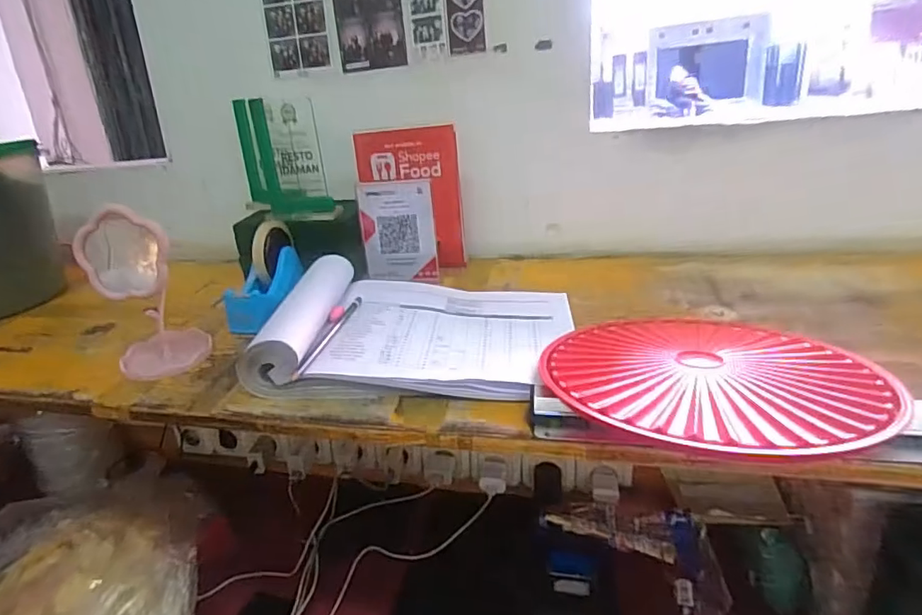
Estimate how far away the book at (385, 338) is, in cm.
57.2
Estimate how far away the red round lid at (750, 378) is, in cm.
44.0
